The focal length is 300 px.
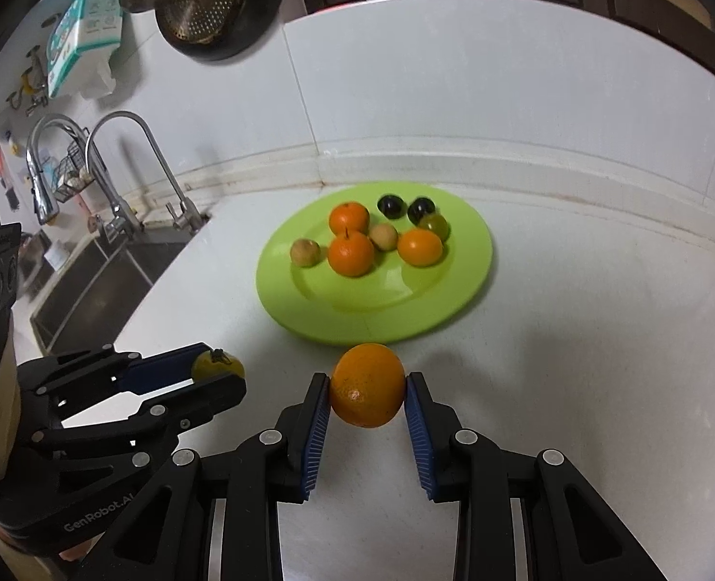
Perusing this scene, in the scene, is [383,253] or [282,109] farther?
[282,109]

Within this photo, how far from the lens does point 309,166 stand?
39.8cm

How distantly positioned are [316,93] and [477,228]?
0.866ft

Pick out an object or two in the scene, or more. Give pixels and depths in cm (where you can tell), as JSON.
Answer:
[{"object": "tomato", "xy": [217, 366], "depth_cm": 13.8}, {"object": "colander", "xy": [217, 7]}, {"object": "plate", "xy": [435, 316], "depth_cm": 20.1}, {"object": "sink", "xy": [87, 278]}]

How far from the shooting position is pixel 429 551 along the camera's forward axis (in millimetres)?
114

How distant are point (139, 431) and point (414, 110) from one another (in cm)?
37.9

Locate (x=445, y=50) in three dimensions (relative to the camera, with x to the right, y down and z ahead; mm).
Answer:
(92, -261, 233)

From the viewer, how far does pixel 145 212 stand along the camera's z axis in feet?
1.96

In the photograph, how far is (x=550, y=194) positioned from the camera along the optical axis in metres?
0.30

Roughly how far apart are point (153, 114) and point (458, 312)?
61.5cm

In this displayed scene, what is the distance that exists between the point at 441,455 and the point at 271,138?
0.45 metres

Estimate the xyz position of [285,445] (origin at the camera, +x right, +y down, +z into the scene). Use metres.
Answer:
(-0.020, 0.043, 0.074)

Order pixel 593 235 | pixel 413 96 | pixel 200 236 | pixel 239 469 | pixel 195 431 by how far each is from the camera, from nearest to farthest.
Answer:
pixel 239 469 → pixel 195 431 → pixel 593 235 → pixel 413 96 → pixel 200 236

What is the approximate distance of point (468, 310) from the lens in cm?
22.1

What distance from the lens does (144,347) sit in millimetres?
269

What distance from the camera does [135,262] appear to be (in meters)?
0.45

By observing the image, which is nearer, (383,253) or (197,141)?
(383,253)

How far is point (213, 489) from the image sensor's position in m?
0.06
